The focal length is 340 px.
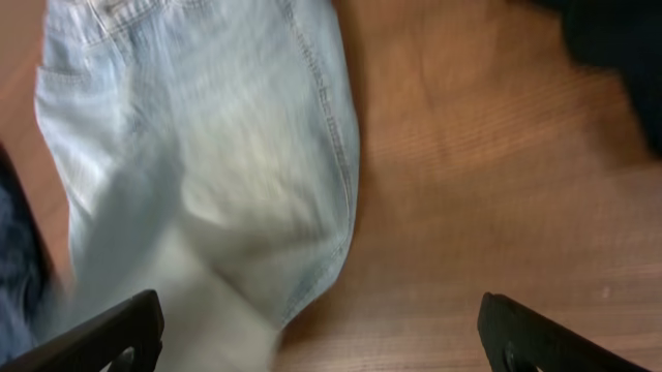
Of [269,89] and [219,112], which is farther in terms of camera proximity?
[219,112]

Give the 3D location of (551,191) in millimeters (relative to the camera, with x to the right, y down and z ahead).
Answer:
(133, 4, 197)

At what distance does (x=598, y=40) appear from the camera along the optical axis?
133mm

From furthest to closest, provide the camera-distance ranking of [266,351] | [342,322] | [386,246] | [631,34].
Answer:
[266,351] > [342,322] > [386,246] > [631,34]

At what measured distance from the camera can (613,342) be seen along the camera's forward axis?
18.7 cm

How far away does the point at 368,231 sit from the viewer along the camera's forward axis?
25.5cm

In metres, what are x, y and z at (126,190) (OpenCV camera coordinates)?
(-0.233, 0.007, 0.386)

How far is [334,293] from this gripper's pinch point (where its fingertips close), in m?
0.186

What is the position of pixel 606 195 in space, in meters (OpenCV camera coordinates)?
(0.156, 0.006, 0.185)

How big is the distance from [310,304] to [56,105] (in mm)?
443

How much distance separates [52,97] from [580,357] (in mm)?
598

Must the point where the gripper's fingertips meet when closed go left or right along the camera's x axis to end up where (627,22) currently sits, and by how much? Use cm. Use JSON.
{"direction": "right", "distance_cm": 11.3}

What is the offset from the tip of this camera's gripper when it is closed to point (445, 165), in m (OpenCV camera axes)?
(0.079, -0.048, 0.131)

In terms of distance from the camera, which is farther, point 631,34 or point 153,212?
point 153,212

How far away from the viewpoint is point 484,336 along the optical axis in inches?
3.71

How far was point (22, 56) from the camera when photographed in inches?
19.75

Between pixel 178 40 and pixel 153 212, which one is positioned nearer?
pixel 178 40

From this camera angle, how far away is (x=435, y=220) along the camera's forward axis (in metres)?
0.230

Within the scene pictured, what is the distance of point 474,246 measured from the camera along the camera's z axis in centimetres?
22.0

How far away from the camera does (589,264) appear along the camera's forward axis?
0.625ft

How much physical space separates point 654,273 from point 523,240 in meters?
0.061

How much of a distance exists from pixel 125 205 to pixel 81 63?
0.193 m

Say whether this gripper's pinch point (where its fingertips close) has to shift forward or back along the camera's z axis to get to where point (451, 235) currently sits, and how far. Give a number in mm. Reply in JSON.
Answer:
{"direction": "forward", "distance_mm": 131}

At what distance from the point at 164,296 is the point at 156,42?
265 millimetres

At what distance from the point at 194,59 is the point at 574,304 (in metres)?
0.359

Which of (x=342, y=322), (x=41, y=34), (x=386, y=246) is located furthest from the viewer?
(x=41, y=34)

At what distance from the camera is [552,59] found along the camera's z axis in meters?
0.193
